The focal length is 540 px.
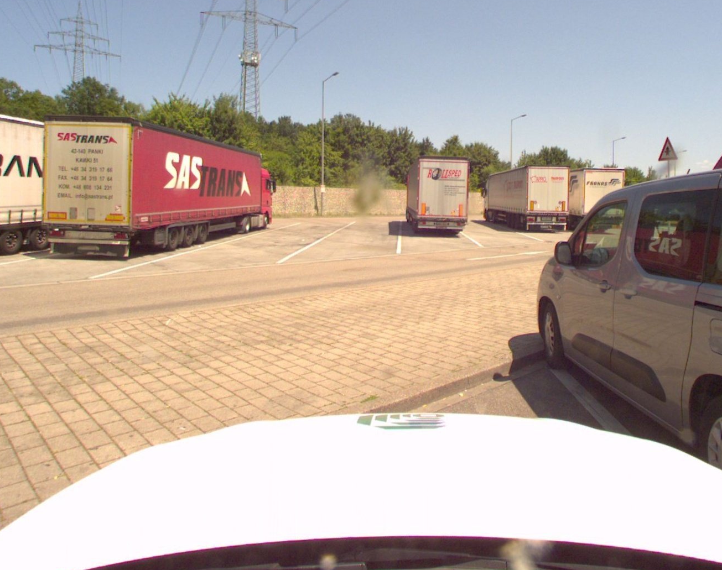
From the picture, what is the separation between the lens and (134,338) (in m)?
6.11

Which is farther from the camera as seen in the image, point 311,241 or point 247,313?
point 311,241

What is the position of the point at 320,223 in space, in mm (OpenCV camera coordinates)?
(-2778, -4468, 38455)

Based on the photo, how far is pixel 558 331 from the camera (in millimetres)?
5042

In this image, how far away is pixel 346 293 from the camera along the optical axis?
8700mm

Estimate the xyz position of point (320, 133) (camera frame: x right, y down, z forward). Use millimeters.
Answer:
(-4040, -15462, 54098)

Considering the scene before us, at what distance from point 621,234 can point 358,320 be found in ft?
12.2

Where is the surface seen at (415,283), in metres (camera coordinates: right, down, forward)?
(1.05, -0.05, 9.98)

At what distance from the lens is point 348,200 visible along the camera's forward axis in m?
50.9

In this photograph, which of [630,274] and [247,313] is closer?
[630,274]

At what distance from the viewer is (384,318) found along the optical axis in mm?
7027

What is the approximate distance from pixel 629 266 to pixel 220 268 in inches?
482

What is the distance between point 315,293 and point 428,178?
18427 millimetres

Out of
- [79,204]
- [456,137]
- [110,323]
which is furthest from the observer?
[456,137]

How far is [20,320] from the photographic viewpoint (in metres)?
7.72

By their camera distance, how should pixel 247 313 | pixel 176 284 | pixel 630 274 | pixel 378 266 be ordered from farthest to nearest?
pixel 378 266 → pixel 176 284 → pixel 247 313 → pixel 630 274

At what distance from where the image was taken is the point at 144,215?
53.0ft

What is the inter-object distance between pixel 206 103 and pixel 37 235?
2990 cm

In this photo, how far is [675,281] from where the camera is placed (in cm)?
296

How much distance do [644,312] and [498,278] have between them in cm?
751

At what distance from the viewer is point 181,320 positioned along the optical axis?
277 inches

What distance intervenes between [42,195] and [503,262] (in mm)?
13097

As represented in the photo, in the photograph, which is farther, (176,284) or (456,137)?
(456,137)
